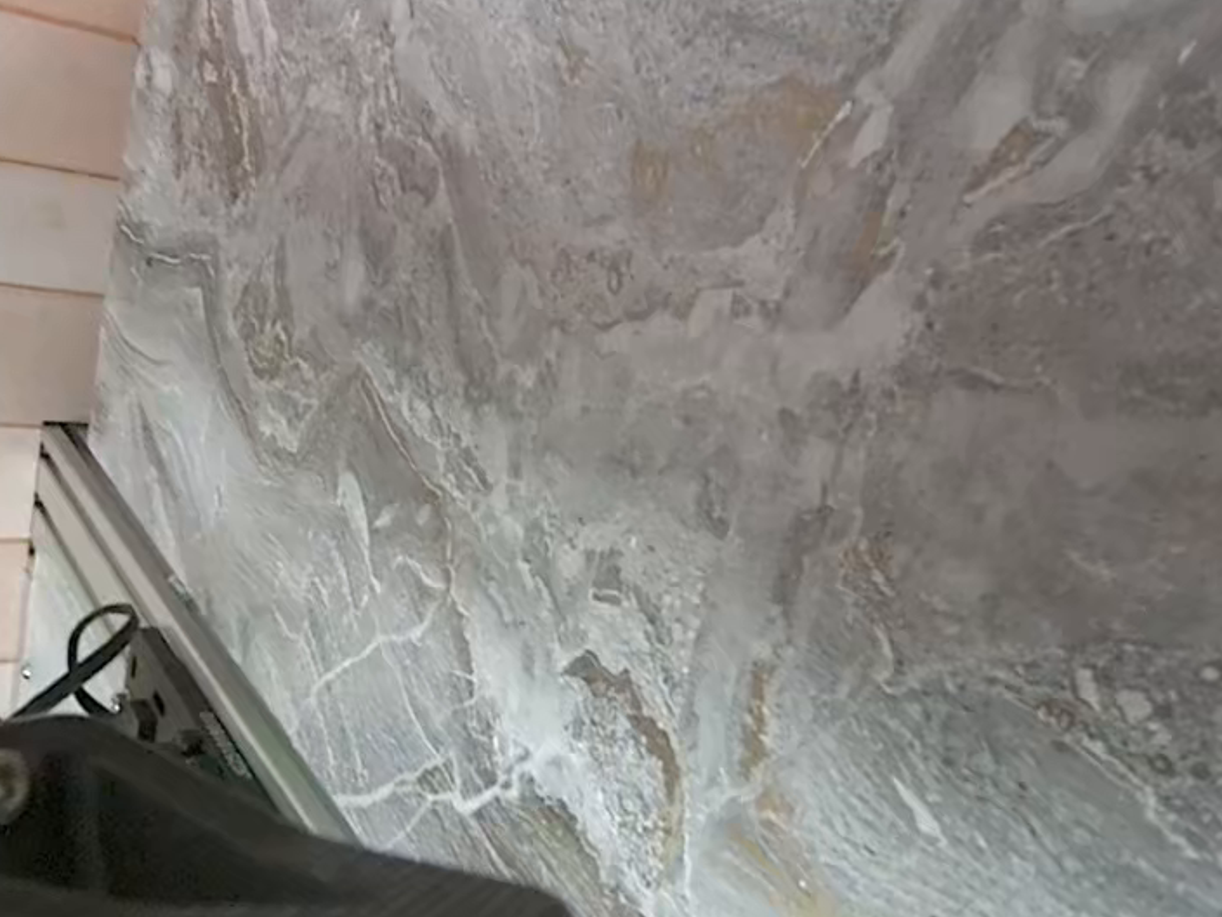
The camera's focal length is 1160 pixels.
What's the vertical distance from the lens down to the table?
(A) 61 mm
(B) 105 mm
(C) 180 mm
C
